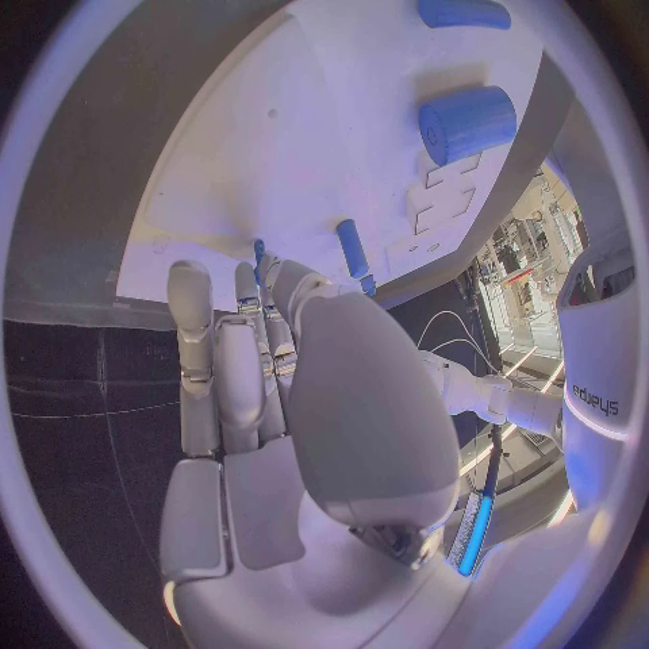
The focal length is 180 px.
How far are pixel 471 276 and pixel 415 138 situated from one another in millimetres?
774

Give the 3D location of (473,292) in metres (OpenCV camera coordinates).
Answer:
(0.656, -0.103, 0.593)

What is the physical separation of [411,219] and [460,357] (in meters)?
0.71

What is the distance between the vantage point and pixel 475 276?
0.57 m

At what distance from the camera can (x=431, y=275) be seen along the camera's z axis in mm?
454

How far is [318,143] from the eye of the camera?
8.7 cm

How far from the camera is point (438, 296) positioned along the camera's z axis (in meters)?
0.68

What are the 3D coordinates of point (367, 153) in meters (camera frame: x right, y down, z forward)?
(0.033, -0.092, 0.099)

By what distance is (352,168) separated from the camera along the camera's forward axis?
4.30 inches

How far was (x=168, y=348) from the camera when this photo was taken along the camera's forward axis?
58.7cm

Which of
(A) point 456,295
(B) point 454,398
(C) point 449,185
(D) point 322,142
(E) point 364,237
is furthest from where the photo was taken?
(A) point 456,295

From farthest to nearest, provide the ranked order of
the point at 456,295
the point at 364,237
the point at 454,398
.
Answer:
the point at 456,295 → the point at 454,398 → the point at 364,237

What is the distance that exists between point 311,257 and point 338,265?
0.05 meters

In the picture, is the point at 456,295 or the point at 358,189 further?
the point at 456,295

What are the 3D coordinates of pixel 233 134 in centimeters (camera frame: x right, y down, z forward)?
(-4.3, -7.7, 6.7)

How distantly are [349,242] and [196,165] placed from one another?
11.5 centimetres

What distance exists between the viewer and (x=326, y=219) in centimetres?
15.2

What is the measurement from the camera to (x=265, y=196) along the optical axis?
4.36 inches

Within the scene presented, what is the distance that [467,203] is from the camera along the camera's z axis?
133 mm

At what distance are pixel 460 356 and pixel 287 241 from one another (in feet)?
2.59

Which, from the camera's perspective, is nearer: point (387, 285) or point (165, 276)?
point (165, 276)

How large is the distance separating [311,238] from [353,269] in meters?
0.06

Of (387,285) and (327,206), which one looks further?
(387,285)
